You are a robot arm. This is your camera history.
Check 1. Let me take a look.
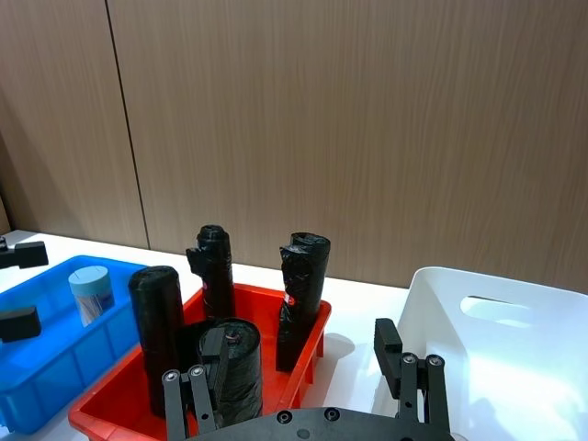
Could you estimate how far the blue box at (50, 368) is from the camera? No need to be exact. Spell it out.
thirty-seven centimetres
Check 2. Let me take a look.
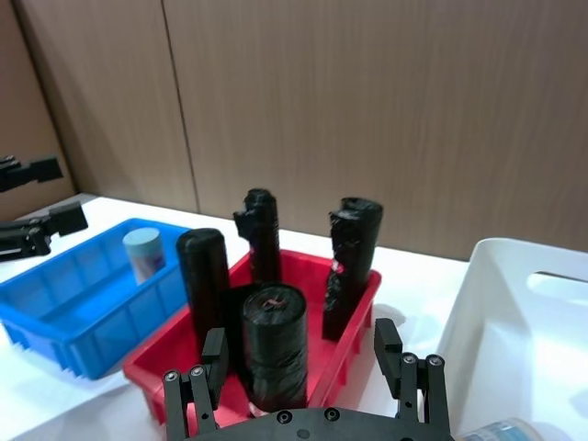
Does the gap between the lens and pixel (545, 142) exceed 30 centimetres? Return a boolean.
true
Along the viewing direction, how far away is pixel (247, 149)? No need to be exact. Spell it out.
sixty-six centimetres
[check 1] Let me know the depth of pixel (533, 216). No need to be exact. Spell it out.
fifty-two centimetres
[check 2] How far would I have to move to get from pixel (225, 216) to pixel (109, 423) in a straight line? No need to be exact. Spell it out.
forty-six centimetres
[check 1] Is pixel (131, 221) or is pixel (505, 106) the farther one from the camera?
pixel (131, 221)
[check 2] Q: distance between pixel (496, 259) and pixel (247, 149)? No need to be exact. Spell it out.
forty-four centimetres
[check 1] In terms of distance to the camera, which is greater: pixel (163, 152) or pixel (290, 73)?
pixel (163, 152)
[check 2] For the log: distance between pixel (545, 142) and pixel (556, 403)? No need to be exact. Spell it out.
thirty-one centimetres
